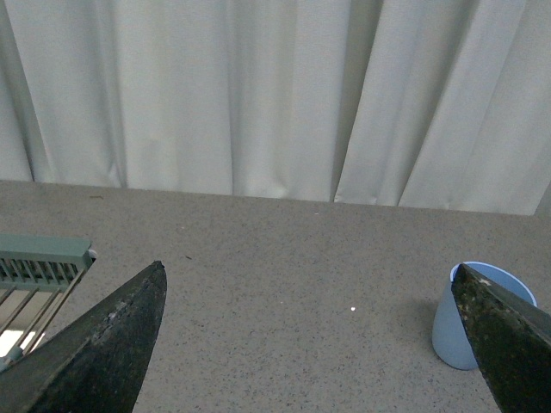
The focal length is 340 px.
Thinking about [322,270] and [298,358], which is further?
[322,270]

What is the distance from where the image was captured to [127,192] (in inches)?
25.80

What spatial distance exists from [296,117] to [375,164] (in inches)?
6.59

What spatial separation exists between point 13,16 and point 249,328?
0.563 metres

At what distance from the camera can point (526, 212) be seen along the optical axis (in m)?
0.658

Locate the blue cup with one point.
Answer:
(448,332)

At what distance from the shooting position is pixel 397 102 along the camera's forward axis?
1.819 feet

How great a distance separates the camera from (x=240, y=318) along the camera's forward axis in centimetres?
42.5

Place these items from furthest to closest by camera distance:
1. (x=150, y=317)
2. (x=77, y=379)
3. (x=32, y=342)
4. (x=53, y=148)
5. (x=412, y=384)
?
(x=53, y=148) → (x=32, y=342) → (x=412, y=384) → (x=150, y=317) → (x=77, y=379)

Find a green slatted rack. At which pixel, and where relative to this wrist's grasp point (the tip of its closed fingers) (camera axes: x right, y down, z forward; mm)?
(43, 262), offset (-346, 54, 394)

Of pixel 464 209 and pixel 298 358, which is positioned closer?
pixel 298 358

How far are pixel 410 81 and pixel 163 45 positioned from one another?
0.394 m

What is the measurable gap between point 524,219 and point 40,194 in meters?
0.916

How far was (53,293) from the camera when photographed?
0.485 meters

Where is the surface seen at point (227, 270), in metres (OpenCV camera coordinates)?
(-0.068, 0.085, 0.495)

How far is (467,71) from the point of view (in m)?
0.518

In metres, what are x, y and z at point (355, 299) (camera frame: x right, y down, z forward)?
(0.108, 0.119, 0.462)

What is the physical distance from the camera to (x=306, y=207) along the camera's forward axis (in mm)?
641

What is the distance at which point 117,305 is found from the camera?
0.254ft
